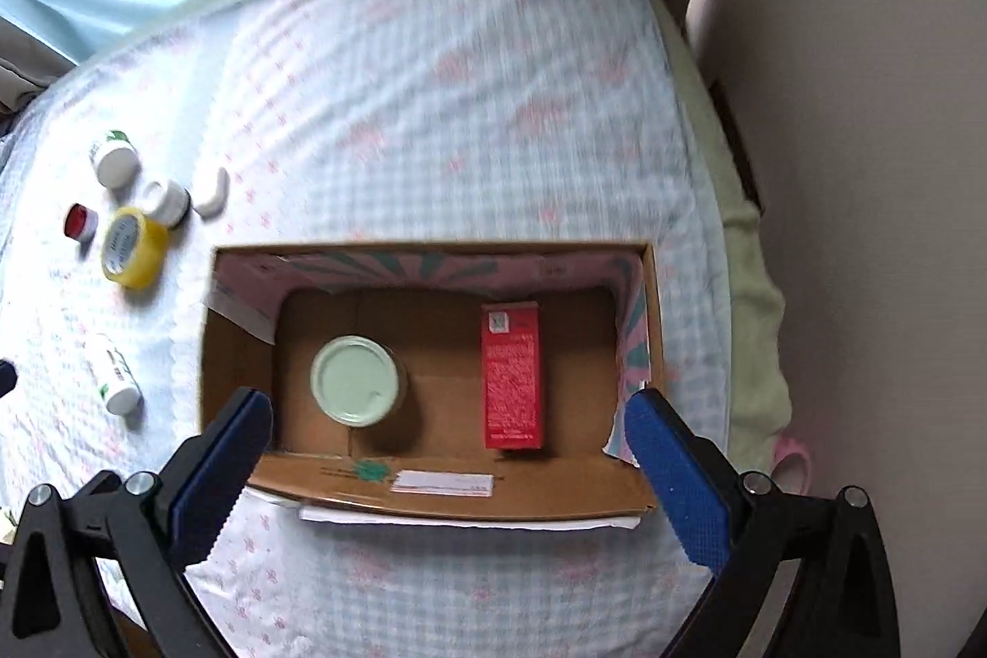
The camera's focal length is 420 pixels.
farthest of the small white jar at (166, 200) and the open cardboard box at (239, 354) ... small white jar
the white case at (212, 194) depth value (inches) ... 16.1
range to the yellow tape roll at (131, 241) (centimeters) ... 42.1
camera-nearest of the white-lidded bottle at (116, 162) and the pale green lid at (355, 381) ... pale green lid
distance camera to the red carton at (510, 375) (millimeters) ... 287
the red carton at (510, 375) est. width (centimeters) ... 4.3
